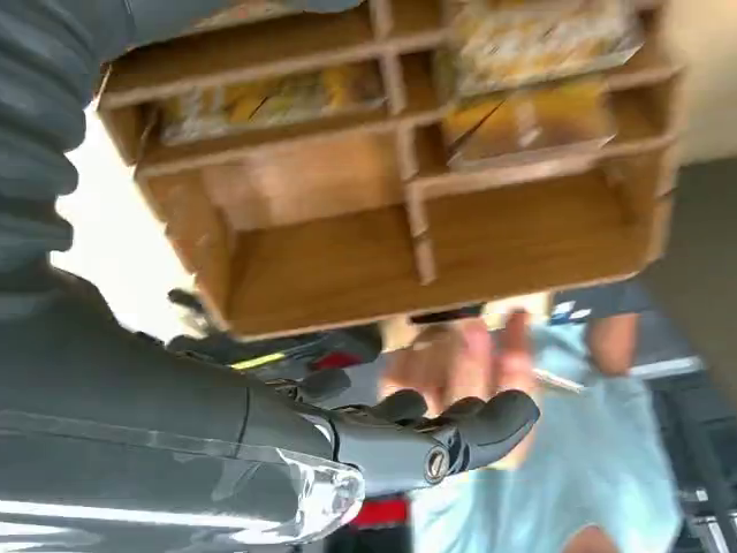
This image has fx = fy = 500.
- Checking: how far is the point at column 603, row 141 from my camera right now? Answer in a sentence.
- It's 0.167 m away.
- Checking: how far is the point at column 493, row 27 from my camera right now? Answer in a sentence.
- It's 0.159 m away.
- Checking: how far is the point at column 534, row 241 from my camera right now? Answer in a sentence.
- It's 0.235 m away.
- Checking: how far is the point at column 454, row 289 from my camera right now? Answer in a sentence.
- It's 0.233 m away.
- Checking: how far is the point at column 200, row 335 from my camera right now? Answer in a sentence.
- It's 0.503 m away.
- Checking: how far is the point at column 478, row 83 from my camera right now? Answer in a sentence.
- It's 0.162 m away.
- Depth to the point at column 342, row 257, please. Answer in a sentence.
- I'd say 0.262 m.
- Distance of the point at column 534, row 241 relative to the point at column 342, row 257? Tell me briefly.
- ~0.097 m
